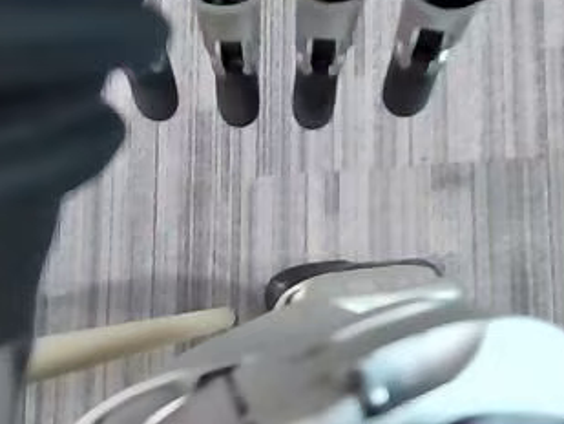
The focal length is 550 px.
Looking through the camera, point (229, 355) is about 5 inches away.
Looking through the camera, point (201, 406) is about 3 inches away.
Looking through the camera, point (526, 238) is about 22 inches away.
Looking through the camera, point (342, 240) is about 24 inches away.
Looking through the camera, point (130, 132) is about 26 inches away.
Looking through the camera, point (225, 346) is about 6 inches away.
